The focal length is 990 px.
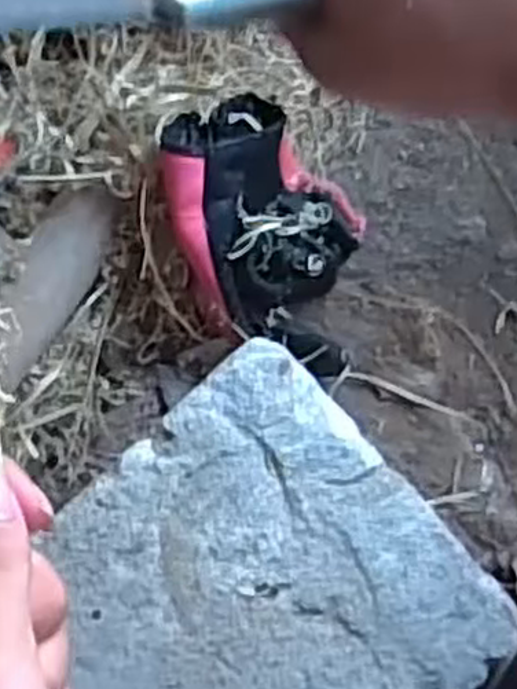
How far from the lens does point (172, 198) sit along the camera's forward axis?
1.703ft

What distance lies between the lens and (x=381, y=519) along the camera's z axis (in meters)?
0.49

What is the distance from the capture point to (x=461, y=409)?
596 millimetres

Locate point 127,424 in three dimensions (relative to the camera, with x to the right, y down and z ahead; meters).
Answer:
(-0.076, 0.045, 0.571)

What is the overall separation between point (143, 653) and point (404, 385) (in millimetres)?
223

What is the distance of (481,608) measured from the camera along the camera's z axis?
0.49 m

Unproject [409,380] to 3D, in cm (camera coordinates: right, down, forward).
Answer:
(8.9, 2.1, 59.3)

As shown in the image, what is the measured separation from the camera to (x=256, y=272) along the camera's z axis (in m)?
0.54

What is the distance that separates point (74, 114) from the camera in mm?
542

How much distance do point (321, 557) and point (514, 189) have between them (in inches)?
10.58

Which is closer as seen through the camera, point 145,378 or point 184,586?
point 184,586

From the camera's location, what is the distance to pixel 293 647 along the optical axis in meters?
0.47

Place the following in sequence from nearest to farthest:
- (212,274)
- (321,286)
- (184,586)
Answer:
(184,586)
(212,274)
(321,286)

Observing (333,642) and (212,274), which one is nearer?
(333,642)

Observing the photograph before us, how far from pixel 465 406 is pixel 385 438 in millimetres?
51

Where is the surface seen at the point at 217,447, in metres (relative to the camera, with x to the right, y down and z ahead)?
(-0.020, 0.049, 0.481)

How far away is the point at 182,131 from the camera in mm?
526

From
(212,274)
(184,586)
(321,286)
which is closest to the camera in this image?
(184,586)

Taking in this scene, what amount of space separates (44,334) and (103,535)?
0.443ft

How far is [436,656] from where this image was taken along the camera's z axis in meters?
0.48

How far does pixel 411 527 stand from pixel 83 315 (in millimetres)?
214

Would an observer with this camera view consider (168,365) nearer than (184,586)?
No

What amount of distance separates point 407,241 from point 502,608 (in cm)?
22.2
